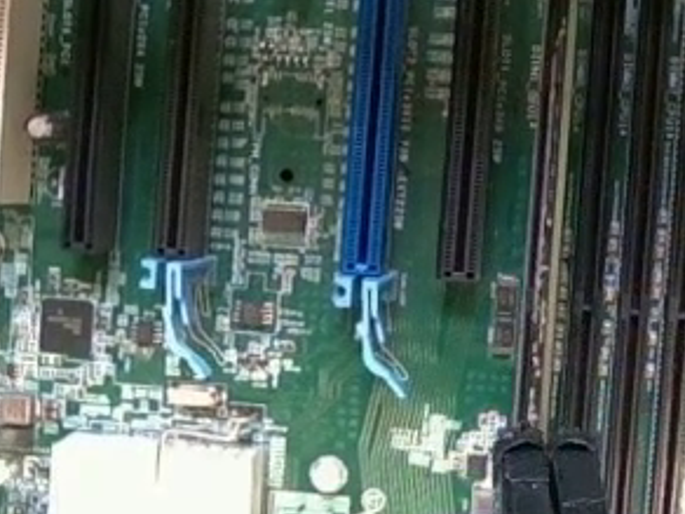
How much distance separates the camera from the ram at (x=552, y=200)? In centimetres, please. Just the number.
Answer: 19.6
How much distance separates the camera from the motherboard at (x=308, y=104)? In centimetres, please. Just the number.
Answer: 20.7
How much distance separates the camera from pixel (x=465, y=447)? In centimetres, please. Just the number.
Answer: 20.5
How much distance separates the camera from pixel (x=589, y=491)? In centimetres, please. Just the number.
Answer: 13.4
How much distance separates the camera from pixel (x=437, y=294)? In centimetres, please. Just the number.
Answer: 20.4
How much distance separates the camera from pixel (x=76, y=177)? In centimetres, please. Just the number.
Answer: 20.8
